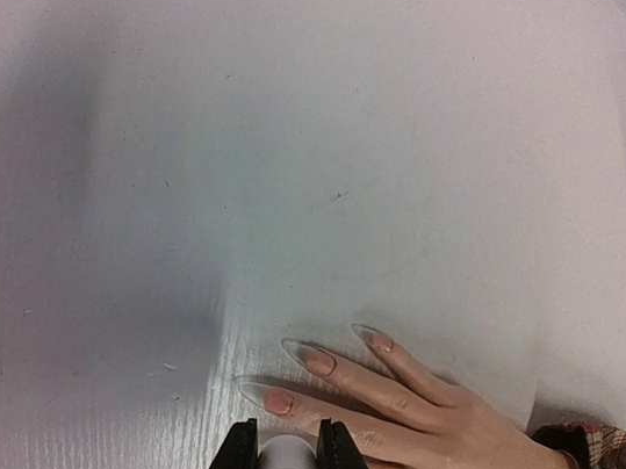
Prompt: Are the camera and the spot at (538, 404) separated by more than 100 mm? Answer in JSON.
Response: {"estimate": true}

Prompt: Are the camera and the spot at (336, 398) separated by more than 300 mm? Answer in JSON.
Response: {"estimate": false}

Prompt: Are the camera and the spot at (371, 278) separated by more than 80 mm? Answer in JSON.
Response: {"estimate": true}

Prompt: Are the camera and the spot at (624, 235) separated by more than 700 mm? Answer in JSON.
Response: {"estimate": false}

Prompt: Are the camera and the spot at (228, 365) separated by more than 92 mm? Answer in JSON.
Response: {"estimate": true}

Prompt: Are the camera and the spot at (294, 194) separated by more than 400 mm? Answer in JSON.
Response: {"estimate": false}

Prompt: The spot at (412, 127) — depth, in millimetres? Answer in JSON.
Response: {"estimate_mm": 207}

